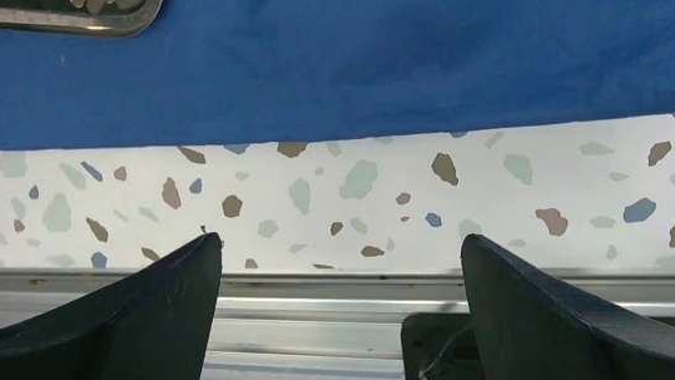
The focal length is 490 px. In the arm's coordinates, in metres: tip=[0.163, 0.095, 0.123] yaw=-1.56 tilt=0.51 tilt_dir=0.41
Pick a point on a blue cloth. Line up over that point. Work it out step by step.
Blue cloth: at (337, 9)
Going straight down, the gripper lands at: (388, 141)
Error right in the image ≈ -0.025 m
Error up in the image ≈ 0.061 m
Image right, in the arm's axes = (cos(yaw), sin(yaw)) = (cos(-1.56), sin(-1.56)) = (0.011, -1.000)
Image up, in the arm's axes = (-sin(yaw), cos(yaw)) = (1.000, 0.011)
Move = error right × image right + error up × image up = -0.025 × (0.011, -1.000) + 0.061 × (1.000, 0.011) = (0.061, 0.026) m
New position = tip + move = (0.163, 0.095) + (0.061, 0.026) = (0.224, 0.121) m
Distance to move = √(0.061² + 0.026²) = 0.066 m
Lined up already (within 0.02 m)? 0.066 ≥ 0.02, so no
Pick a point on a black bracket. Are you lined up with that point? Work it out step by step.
Black bracket: at (445, 379)
Going straight down, the gripper lands at: (388, 141)
Error right in the image ≈ 0.039 m
Error up in the image ≈ -0.155 m
Image right, in the arm's axes = (cos(yaw), sin(yaw)) = (cos(-1.56), sin(-1.56)) = (0.011, -1.000)
Image up, in the arm's axes = (-sin(yaw), cos(yaw)) = (1.000, 0.011)
Move = error right × image right + error up × image up = 0.039 × (0.011, -1.000) + (-0.155) × (1.000, 0.011) = (-0.155, -0.041) m
New position = tip + move = (0.163, 0.095) + (-0.155, -0.041) = (0.008, 0.054) m
Distance to move = √((-0.155)² + (-0.041)²) = 0.160 m
Lined up (within 0.02 m)? 0.160 ≥ 0.02, so no
